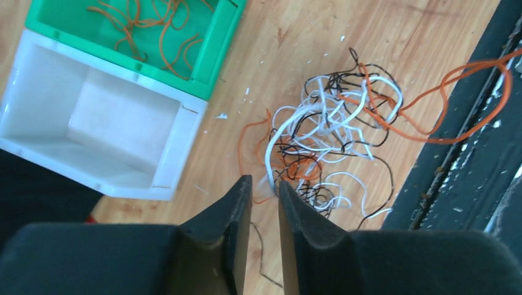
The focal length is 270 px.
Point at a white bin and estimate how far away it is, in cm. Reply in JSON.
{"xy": [98, 123], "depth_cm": 33.4}
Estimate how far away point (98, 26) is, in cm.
31.2
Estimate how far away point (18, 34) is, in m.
0.34
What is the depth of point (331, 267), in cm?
3.8
